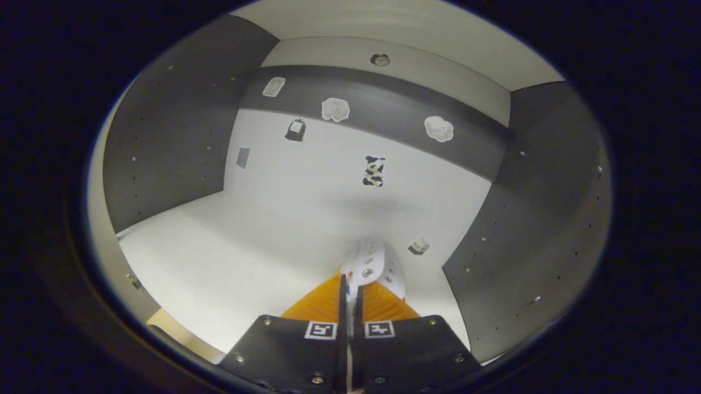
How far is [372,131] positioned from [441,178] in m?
0.15

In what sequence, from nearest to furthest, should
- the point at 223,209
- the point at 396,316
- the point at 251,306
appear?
the point at 396,316
the point at 251,306
the point at 223,209

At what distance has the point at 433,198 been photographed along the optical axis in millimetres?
290

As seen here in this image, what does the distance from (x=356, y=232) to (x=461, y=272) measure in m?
0.21

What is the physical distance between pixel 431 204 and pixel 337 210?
173mm

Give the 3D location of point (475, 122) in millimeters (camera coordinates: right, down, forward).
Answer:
(221, -159, 227)

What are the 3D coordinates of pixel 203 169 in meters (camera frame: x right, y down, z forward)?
(-0.291, -0.072, 0.251)

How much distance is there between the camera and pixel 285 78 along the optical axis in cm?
23.9

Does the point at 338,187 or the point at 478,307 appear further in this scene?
the point at 338,187

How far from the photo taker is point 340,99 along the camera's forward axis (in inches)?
9.82

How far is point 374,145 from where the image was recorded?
273 millimetres

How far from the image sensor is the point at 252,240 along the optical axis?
24.3 centimetres

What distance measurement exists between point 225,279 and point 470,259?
346 millimetres

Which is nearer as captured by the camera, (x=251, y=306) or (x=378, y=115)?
(x=251, y=306)

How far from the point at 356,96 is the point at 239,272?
0.34 meters

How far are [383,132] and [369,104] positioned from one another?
6.1cm

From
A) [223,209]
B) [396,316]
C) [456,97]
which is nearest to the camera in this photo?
[396,316]

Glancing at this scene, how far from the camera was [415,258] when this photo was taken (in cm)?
32.4

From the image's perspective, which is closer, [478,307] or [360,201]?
[478,307]

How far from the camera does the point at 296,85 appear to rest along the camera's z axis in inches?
9.62

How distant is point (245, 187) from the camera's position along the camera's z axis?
335mm

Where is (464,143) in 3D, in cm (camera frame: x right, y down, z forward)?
(19.8, -11.4, 24.6)

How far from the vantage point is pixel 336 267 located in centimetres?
24.4
